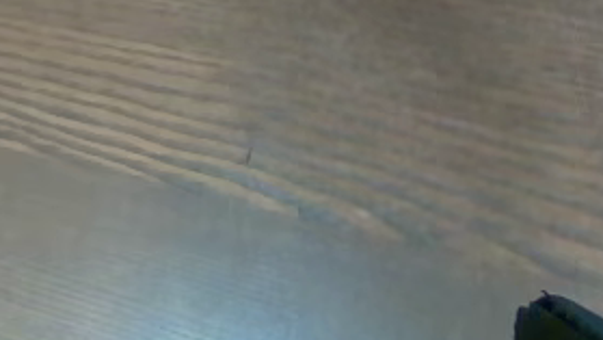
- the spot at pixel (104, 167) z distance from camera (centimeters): 41
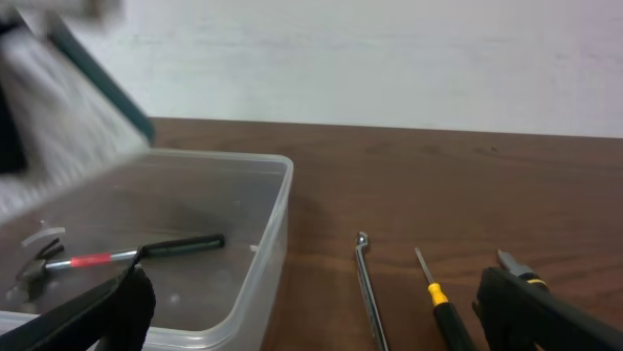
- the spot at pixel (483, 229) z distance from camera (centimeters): 37
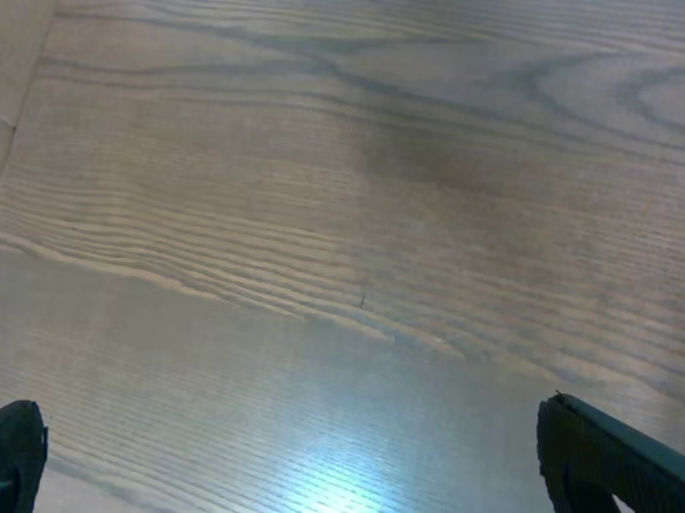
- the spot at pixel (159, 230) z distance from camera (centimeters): 45
